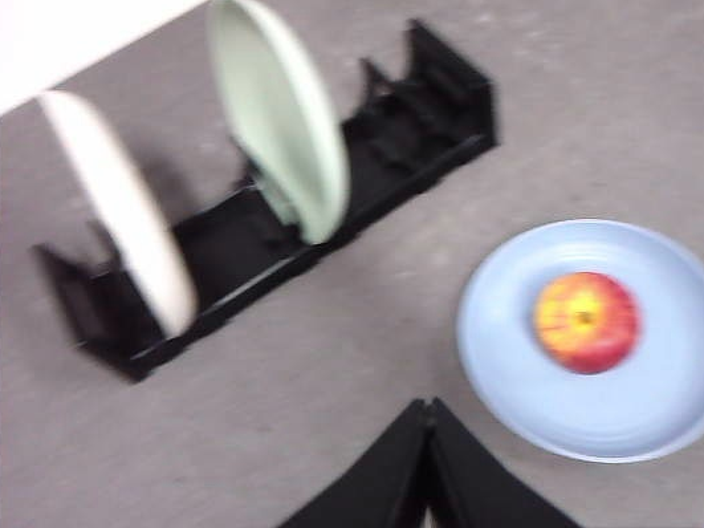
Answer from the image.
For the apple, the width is 2.9 inches.
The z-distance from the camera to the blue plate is 17.2 inches.
